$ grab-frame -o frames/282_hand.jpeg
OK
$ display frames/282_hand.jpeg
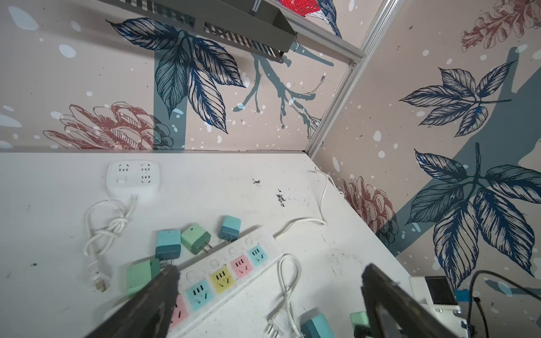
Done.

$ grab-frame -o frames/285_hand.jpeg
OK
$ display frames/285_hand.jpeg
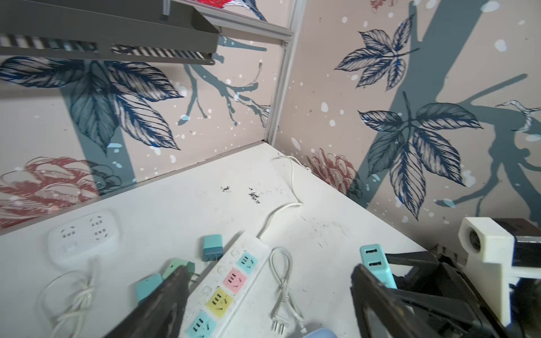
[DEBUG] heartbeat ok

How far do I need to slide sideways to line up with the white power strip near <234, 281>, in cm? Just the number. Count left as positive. 6.4
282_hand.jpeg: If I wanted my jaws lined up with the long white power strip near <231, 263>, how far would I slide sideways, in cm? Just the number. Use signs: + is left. 6.9
